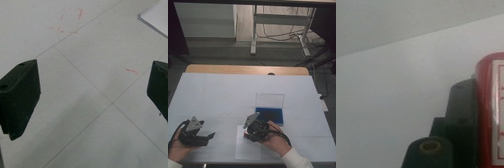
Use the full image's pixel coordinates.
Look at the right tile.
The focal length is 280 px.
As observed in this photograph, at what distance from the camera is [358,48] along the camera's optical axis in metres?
0.149

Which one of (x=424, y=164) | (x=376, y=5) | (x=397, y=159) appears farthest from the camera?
(x=376, y=5)

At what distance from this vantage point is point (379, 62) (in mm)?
144

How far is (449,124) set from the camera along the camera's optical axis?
0.250ft

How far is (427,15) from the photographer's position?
14.8 centimetres

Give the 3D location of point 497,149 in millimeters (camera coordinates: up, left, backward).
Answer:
(-21, -24, -84)

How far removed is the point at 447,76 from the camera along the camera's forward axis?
13.6 cm

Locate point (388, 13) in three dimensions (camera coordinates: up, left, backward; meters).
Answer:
(0.037, 0.015, -0.152)

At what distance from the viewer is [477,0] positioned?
145mm

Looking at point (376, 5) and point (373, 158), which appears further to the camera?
point (376, 5)

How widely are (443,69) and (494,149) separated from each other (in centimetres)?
6.2

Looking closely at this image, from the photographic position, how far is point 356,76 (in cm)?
14.4

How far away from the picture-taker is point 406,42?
145 mm

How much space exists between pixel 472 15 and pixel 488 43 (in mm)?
18

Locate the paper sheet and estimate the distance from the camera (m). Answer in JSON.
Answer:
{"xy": [400, 120], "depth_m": 0.135}

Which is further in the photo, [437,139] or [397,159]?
[397,159]

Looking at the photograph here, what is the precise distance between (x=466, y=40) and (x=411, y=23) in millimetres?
30
